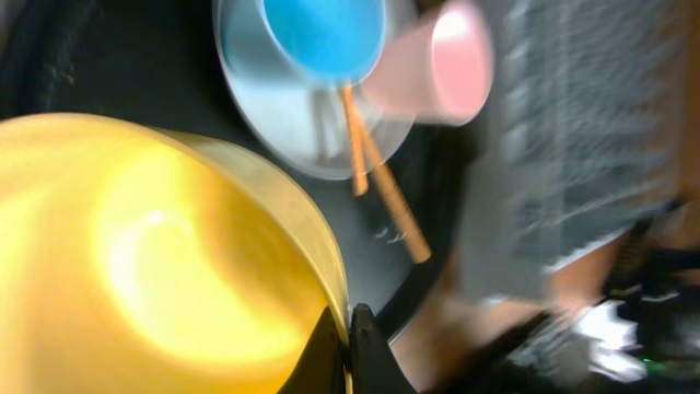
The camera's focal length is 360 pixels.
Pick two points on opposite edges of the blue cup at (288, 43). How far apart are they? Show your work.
True size ~ 9.9 cm
Edge pixels: (222, 43), (383, 43)
Size in the image = 383 - 222 = 161 px
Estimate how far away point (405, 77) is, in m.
0.256
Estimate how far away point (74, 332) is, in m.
0.123
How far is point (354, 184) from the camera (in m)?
0.313
